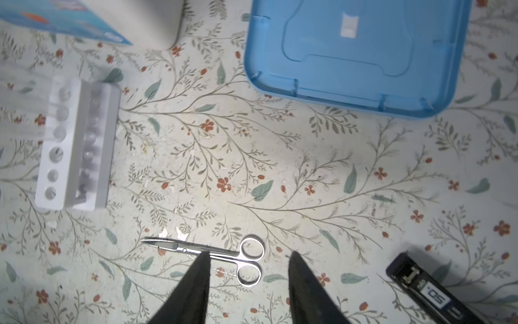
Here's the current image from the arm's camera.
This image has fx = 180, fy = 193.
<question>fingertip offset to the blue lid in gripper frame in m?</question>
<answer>Right 0.153 m, then up 0.092 m, then forward 0.188 m</answer>
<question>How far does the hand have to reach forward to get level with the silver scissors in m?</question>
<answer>0.091 m</answer>
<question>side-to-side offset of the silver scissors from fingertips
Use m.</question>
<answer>Left 0.015 m</answer>
